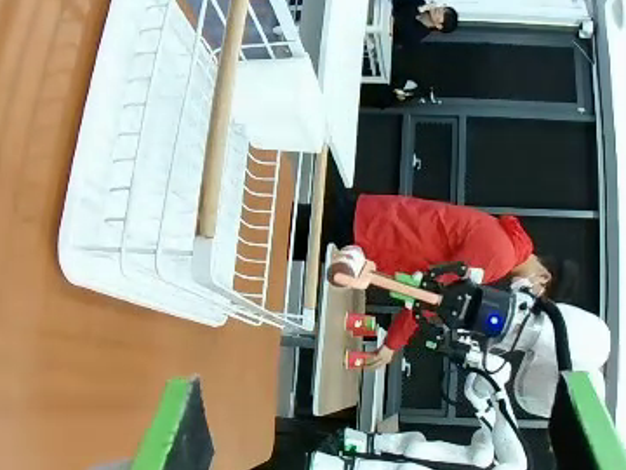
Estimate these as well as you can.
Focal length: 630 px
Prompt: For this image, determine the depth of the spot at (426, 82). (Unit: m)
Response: 3.62 metres

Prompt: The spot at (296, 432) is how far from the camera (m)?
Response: 1.74 metres

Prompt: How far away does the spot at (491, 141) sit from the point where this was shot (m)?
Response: 3.47 metres

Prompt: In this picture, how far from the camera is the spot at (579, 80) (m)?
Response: 3.43 metres

